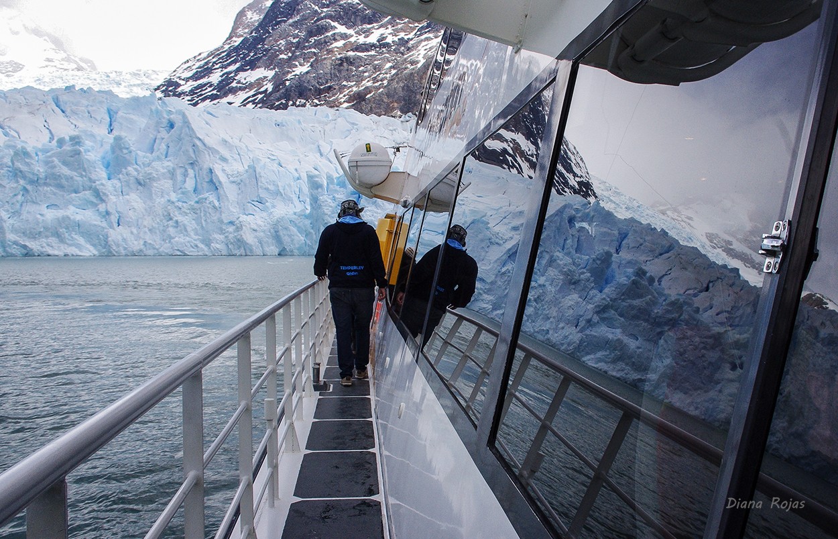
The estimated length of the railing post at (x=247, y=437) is 3 ft.
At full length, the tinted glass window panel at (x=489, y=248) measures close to 4 ft.
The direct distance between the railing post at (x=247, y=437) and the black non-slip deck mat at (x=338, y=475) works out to 5 ft.
